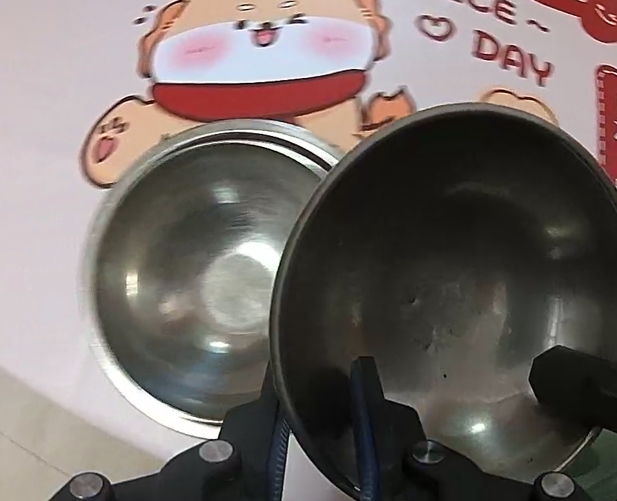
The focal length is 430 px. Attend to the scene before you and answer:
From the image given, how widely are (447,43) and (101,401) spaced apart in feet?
1.131

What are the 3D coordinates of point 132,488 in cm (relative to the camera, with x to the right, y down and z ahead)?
(-3.5, 4.7, 7.0)

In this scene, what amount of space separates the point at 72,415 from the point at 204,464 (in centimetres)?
20.3

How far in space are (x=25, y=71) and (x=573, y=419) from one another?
0.413 meters

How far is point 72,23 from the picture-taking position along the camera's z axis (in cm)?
28.4

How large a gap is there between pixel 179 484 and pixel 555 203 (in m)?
0.126

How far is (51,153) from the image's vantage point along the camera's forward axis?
25.6cm

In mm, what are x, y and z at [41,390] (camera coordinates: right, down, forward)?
(-172, 88, 222)

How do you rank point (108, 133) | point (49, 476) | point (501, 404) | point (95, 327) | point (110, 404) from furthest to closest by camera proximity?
point (49, 476) → point (108, 133) → point (110, 404) → point (95, 327) → point (501, 404)

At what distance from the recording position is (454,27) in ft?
0.946

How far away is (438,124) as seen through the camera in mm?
109

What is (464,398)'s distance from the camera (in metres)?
0.132

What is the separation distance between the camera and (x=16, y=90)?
26.9 centimetres

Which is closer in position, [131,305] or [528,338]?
[528,338]

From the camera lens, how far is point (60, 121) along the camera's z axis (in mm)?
262

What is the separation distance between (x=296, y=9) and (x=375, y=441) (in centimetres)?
30.4

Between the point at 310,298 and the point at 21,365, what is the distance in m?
0.227

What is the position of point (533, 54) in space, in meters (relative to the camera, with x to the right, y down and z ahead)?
(0.183, -0.163, 0.287)

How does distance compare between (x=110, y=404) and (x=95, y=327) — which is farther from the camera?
(x=110, y=404)

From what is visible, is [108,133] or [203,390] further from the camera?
[108,133]

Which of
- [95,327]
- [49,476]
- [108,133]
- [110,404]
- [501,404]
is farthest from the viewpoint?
[49,476]

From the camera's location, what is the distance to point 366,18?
0.287m

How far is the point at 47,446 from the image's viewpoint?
2.873 feet
